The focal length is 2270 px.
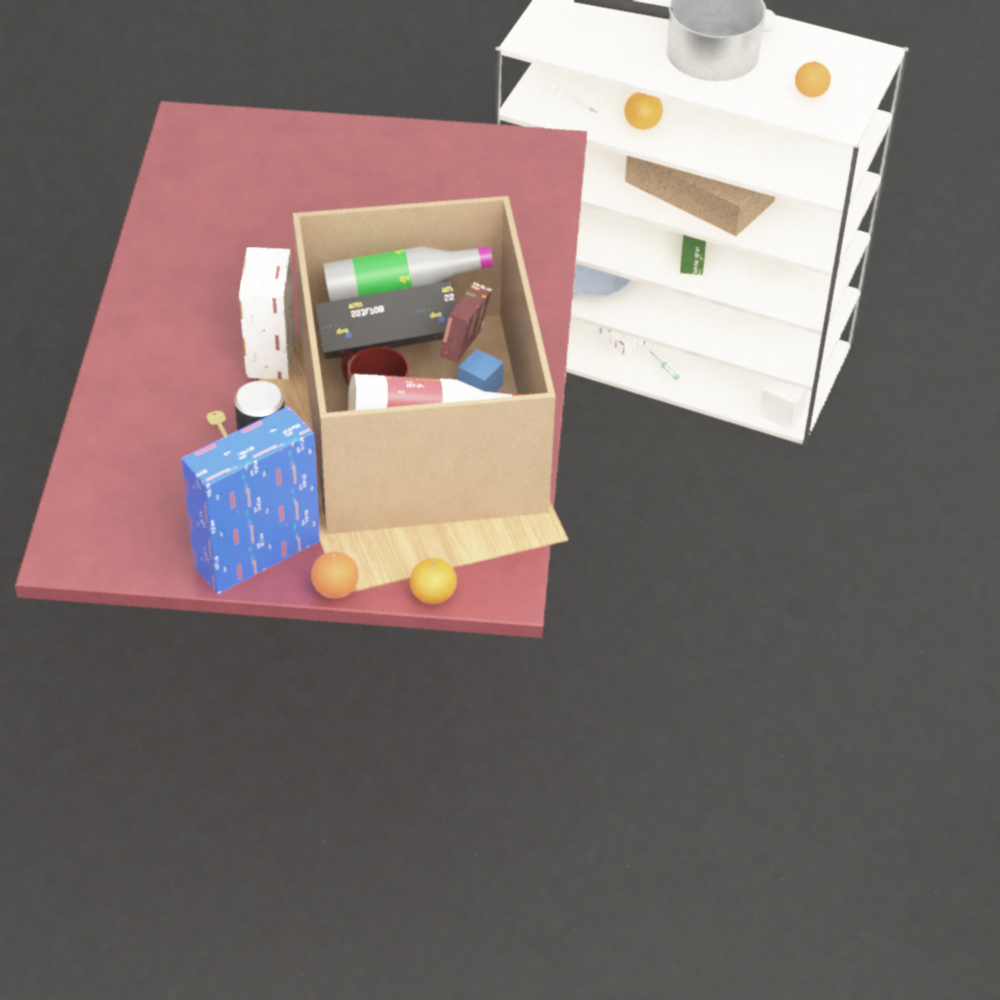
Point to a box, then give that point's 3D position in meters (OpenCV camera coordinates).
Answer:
(465,322), at (-0.046, -0.235, 2.999)

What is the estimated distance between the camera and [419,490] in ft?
9.785

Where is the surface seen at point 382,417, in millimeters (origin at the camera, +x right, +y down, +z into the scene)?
(-149, -104, 2873)

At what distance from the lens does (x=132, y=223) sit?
11.292 ft

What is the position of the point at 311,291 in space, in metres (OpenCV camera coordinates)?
(-0.268, -0.296, 3.224)

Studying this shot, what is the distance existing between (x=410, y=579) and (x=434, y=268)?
466 millimetres

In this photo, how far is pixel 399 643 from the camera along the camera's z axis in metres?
4.037

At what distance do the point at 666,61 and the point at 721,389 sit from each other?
743 mm

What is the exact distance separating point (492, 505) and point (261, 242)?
2.159ft

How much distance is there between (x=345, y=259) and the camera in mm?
3189

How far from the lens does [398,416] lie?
2876 millimetres

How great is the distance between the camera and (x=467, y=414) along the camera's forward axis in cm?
289.2

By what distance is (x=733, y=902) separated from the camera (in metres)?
3.686

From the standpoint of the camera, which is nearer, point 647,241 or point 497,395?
point 497,395

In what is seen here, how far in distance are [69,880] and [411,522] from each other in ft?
3.474

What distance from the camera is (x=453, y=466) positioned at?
9.706ft

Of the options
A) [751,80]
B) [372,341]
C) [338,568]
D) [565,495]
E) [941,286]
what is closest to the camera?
[338,568]

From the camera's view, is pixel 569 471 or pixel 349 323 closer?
pixel 349 323
